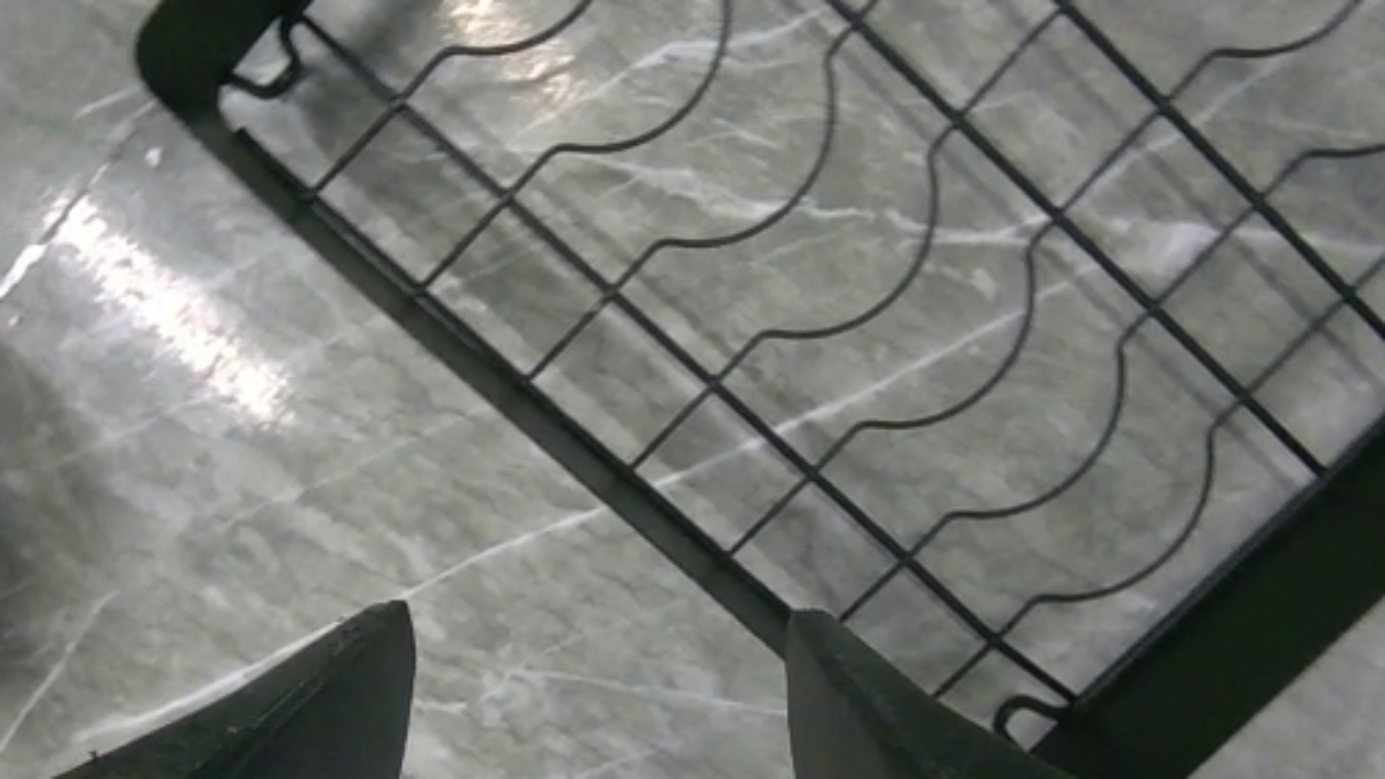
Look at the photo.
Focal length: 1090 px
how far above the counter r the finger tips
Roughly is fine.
~16 cm

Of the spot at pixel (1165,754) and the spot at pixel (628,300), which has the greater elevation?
the spot at pixel (1165,754)

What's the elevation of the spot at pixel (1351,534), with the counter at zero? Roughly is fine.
~5 cm

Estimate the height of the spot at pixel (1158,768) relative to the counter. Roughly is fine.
~6 cm

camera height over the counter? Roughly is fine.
~31 cm

